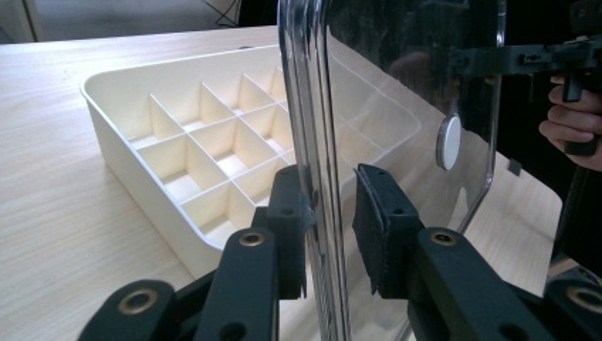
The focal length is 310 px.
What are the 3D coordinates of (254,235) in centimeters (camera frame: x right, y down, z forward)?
(-1.1, 1.5, 7.2)

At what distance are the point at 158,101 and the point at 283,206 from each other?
27.3 cm

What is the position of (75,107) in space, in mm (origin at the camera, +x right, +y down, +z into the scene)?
(-234, -66, 318)

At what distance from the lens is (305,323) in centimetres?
24.3

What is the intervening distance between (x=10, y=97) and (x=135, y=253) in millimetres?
218

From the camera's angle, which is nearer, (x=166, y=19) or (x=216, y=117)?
(x=216, y=117)

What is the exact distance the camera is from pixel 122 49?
412mm

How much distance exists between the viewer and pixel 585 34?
0.300m

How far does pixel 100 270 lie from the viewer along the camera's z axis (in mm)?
221

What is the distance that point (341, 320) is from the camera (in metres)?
0.097

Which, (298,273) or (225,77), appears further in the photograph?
(225,77)

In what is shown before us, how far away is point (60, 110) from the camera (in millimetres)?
309

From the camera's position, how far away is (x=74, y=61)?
0.365m

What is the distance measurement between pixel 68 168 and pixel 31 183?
0.092 ft

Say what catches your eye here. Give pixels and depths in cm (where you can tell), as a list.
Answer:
- lid (405,71)
- box (121,152): 22.9 cm

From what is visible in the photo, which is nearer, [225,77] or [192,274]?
[192,274]

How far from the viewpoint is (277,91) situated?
419mm

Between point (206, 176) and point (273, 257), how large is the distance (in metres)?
0.227
